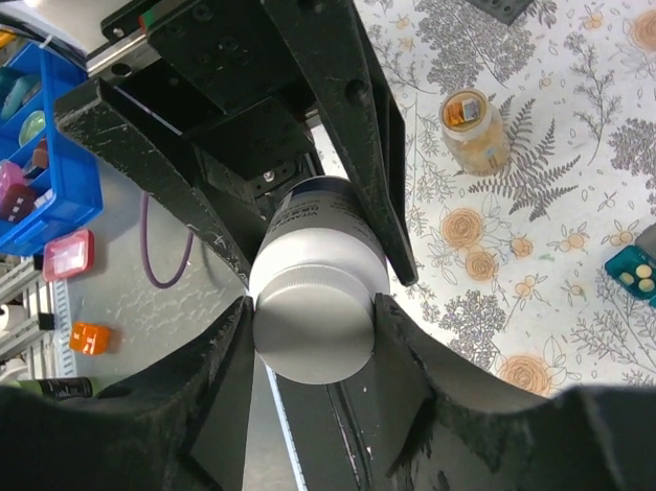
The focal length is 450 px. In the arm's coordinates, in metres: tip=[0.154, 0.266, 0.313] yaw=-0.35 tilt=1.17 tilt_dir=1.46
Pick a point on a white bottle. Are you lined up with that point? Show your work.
White bottle: pixel (317, 280)
Going straight down, the gripper lands at: (489, 333)
Gap right in the picture ≈ 0.010 m, ignoring height (the point only appears left of the landing spot because of the viewpoint)
Gap up in the picture ≈ 0.005 m
Picture right, in the arm's axes = (cos(yaw), sin(yaw)) = (cos(-0.35), sin(-0.35)) = (0.939, -0.343)
Picture up, in the arm's axes = (-sin(yaw), cos(yaw)) = (0.343, 0.939)
Move = gap right × picture right + gap up × picture up = 0.010 × (0.939, -0.343) + 0.005 × (0.343, 0.939) = (0.011, 0.001) m
New position = tip + move = (0.154, 0.266) + (0.011, 0.001) = (0.165, 0.267) m
Distance to move = √(0.011² + 0.001²) = 0.011 m
Lined up (within 0.02 m)? 0.011 < 0.02, so yes
